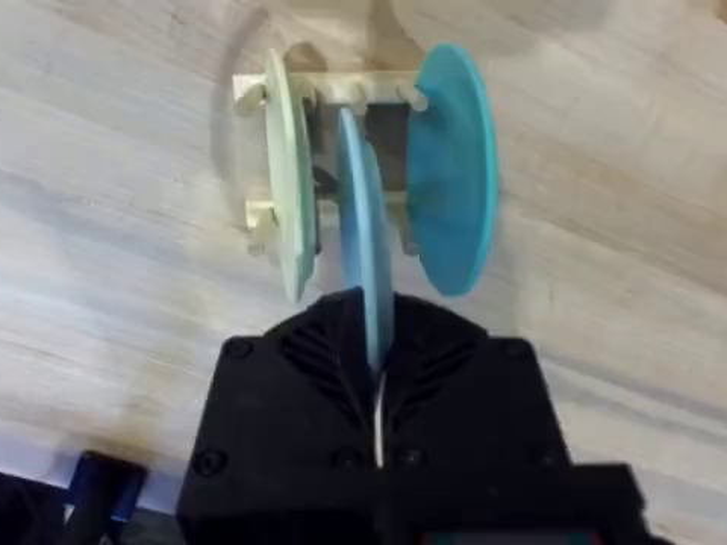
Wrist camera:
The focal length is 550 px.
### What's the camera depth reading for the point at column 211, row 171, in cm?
The point at column 211, row 171 appears at a camera distance of 31.8 cm.

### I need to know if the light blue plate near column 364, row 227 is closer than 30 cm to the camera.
Yes.

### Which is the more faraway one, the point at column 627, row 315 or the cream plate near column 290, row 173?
Out of the point at column 627, row 315 and the cream plate near column 290, row 173, the one further from the camera is the point at column 627, row 315.

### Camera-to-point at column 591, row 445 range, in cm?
The depth of the point at column 591, row 445 is 41.7 cm.

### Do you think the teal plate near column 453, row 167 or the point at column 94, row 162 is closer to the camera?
Of the teal plate near column 453, row 167 and the point at column 94, row 162, the lower depth value goes to the teal plate near column 453, row 167.

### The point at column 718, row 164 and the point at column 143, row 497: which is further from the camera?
Of the point at column 718, row 164 and the point at column 143, row 497, the more distant from the viewpoint is the point at column 143, row 497.

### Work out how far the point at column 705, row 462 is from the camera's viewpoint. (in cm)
The point at column 705, row 462 appears at a camera distance of 42.9 cm.

